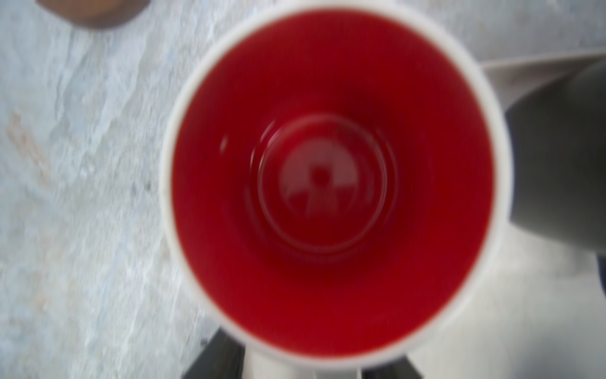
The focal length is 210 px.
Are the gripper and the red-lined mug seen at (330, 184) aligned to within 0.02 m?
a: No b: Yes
a
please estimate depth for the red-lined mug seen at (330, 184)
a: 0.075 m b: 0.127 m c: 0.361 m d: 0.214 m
b
